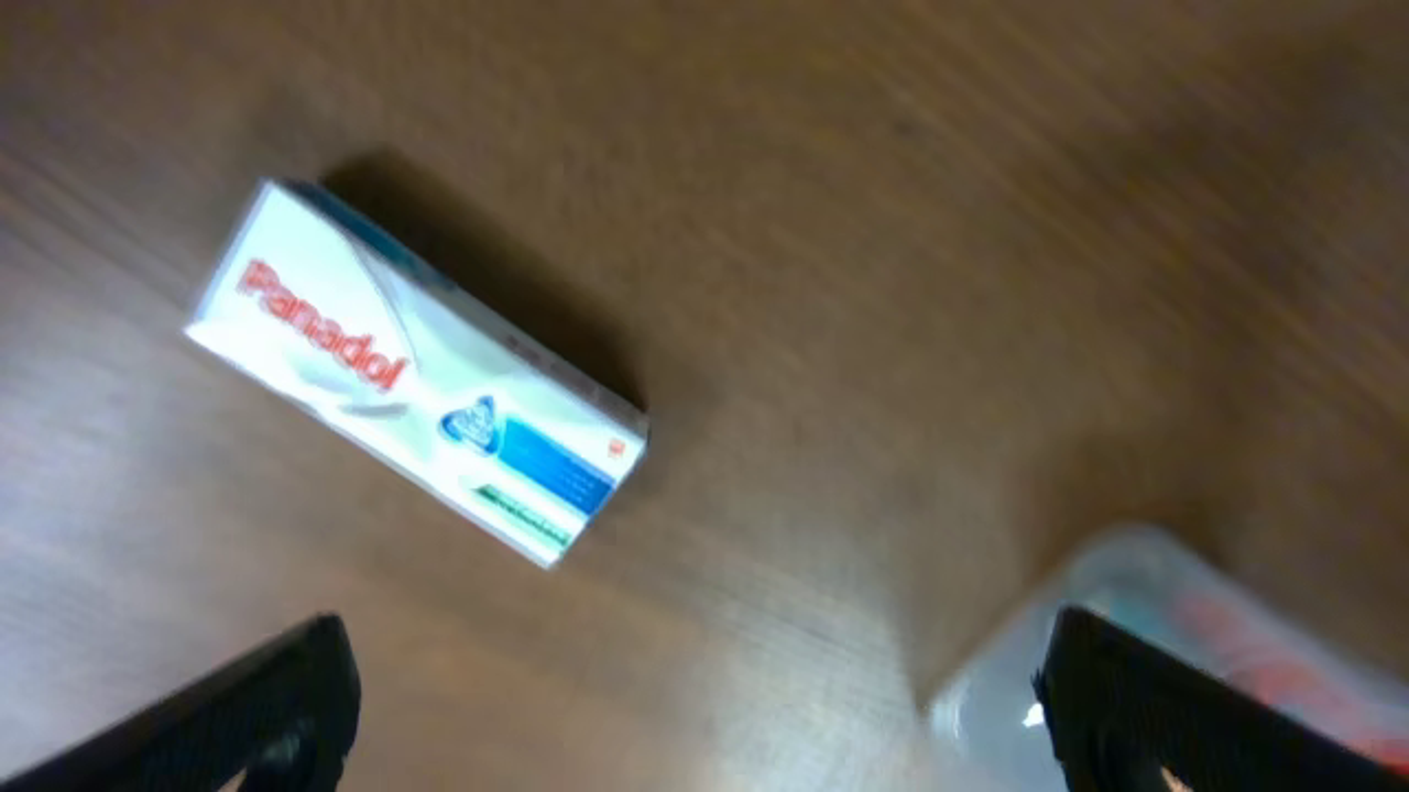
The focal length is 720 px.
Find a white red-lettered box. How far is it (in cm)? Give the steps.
Pixel: (331, 315)
Edges: (231, 247), (610, 491)
Size in pixels = sqrt((610 - 231)^2 + (491 - 247)^2) = 451 px
True size: about 11.8 cm
Depth = focal length * true size / size in pixels = 720 * 11.8 / 451 = 18.8 cm
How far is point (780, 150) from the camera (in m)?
0.200
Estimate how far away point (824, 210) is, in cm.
20.5
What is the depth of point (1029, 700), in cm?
26.5
